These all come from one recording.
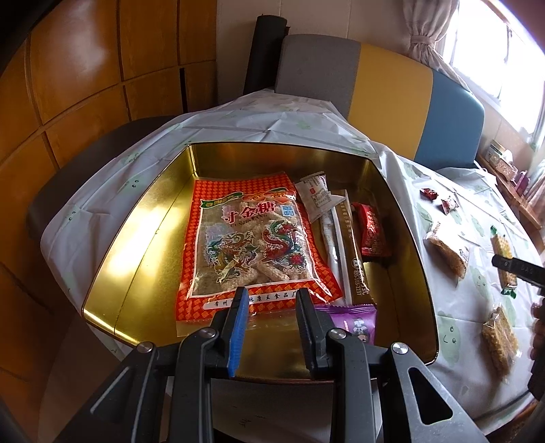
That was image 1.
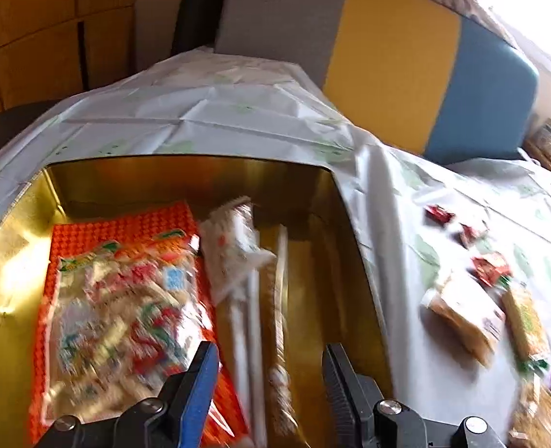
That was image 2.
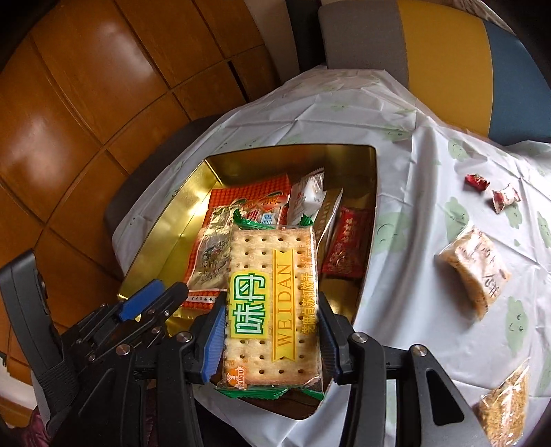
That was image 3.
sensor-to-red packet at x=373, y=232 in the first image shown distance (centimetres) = 20.5
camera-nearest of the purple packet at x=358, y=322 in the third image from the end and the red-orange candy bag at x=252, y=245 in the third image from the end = purple packet
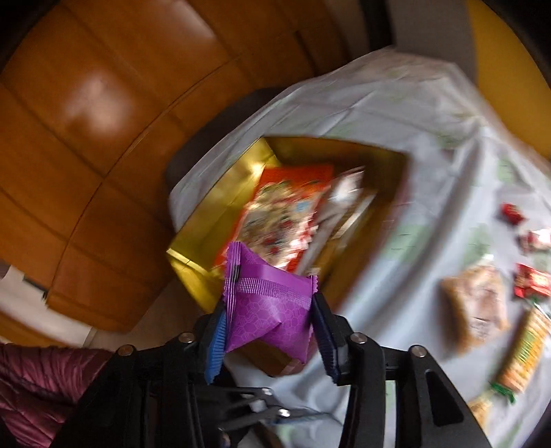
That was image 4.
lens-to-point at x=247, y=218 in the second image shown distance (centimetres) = 23.6
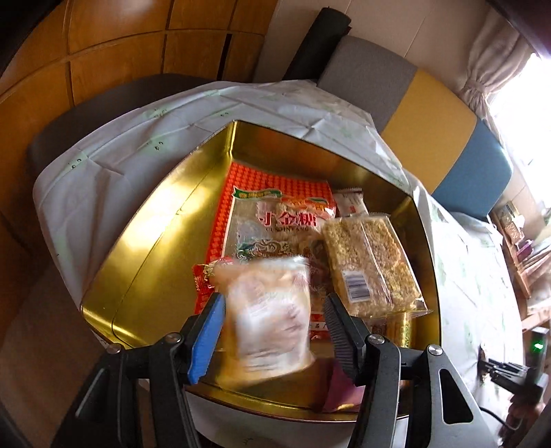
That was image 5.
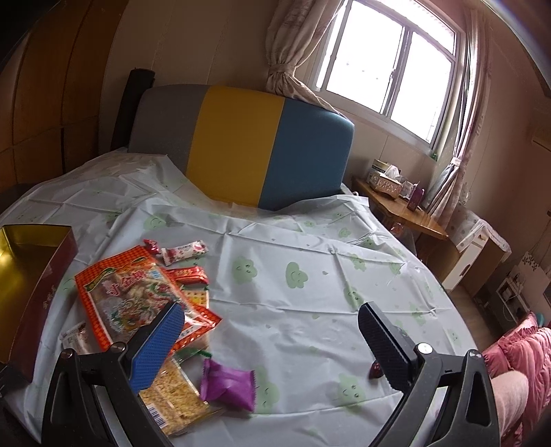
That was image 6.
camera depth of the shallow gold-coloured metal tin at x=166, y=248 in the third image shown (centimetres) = 29.3
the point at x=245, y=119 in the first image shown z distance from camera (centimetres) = 45.9
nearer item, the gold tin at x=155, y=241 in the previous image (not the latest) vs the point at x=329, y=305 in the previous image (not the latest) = point at x=329, y=305 in the previous image (not the latest)
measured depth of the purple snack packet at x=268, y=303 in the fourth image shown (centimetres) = 9.9
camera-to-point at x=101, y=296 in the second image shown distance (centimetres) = 18.0
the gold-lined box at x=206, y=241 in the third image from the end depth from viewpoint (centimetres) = 35.3
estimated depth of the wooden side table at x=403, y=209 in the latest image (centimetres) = 94.9
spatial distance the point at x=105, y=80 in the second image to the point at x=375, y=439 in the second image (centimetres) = 134.2
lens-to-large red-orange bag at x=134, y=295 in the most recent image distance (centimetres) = 21.5
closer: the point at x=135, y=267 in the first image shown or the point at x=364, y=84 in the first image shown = point at x=135, y=267 in the first image shown
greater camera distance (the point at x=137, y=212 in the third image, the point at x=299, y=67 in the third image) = point at x=299, y=67 in the third image
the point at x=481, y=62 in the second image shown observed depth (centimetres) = 69.6
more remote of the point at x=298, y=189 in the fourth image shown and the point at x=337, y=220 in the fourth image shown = point at x=298, y=189 in the fourth image shown
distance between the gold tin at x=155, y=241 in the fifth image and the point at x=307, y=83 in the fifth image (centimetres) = 91.1
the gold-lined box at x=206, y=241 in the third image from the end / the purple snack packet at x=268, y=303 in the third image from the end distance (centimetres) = 27.8
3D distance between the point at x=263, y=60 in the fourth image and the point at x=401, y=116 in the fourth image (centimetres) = 81.4
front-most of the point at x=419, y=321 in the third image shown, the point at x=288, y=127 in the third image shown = point at x=419, y=321 in the third image shown
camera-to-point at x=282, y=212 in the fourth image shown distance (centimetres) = 27.9
